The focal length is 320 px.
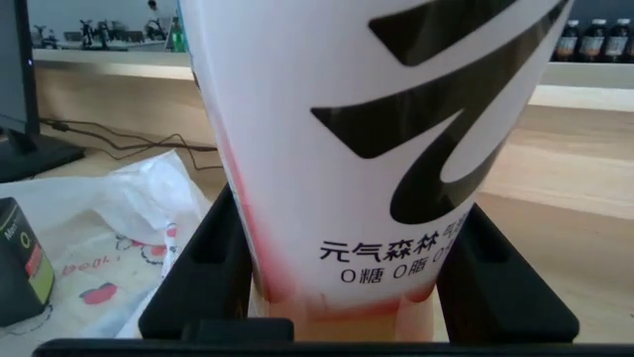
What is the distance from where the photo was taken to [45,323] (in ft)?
0.972

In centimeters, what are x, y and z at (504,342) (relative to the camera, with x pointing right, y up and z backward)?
(3.8, -3.3, -6.5)

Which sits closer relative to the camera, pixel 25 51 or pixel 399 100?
pixel 399 100

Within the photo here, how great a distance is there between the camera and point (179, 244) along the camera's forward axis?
1.046 feet

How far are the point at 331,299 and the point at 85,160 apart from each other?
2.357 ft

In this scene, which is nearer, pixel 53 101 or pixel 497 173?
pixel 497 173

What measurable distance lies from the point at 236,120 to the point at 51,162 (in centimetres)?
73.3

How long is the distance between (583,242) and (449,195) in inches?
17.35

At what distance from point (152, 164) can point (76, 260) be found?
136mm

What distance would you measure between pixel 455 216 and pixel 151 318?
6.6 cm

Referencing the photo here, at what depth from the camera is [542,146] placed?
0.395m

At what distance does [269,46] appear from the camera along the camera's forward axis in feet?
0.147

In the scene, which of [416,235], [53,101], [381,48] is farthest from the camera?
[53,101]

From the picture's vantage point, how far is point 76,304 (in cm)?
31.6

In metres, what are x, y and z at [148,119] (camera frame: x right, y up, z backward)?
(-0.377, 0.129, -0.728)

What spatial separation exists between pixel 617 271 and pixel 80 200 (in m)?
0.640

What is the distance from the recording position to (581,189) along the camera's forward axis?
399mm

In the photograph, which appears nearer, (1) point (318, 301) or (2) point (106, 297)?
(1) point (318, 301)

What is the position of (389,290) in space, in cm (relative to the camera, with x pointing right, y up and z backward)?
(1.8, -2.7, -7.8)

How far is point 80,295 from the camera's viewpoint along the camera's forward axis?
0.326 m

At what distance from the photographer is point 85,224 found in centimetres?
42.4

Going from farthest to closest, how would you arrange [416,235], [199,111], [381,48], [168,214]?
[199,111] → [168,214] → [416,235] → [381,48]

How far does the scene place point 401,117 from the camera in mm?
50
